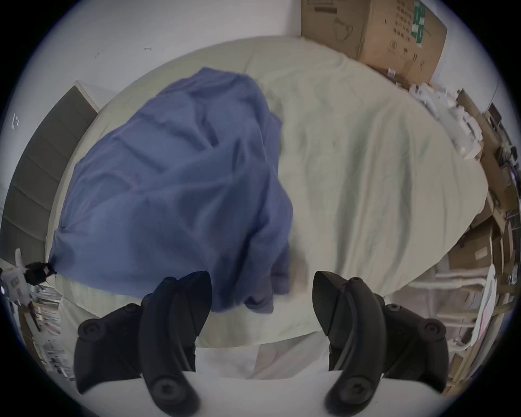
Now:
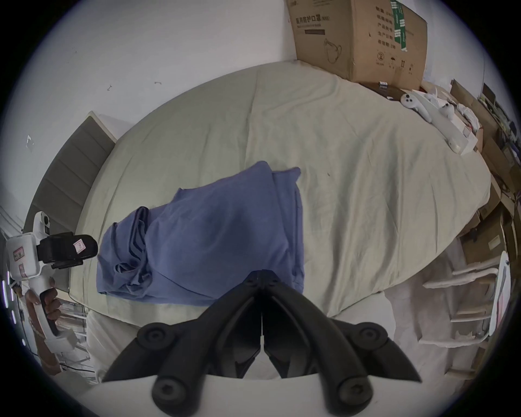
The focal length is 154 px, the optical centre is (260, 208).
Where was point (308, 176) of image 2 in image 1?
[308, 141]
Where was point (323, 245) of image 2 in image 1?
[325, 232]
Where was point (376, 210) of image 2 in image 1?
[390, 195]
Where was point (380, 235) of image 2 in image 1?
[393, 226]
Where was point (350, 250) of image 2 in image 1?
[359, 241]
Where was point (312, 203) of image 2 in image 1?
[313, 175]
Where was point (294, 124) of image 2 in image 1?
[293, 86]
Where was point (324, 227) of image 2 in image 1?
[327, 208]
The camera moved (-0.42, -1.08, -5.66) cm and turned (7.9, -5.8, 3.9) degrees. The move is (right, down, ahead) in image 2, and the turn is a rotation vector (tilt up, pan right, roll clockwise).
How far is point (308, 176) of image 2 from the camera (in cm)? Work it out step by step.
In image 1: (308, 141)
Lens distortion: too large to triangulate
Depth ≈ 22.6 cm
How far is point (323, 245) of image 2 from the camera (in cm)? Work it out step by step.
In image 1: (325, 232)
Lens distortion: small
Without the rotation = (325, 232) rotated by (-7.9, 5.8, -3.9) degrees = (349, 251)
Shift in x = 349 - 323 = 26 px
Pixels from centre = 349 - 260 = 89 px
Depth = (focal length * move right - pixels from centre * move ahead) / shift = (154 * (-0.42) - 89 * (-5.66)) / 26 = (-64.68 - (-503.74)) / 26 = 439.06 / 26 = 16.9 cm
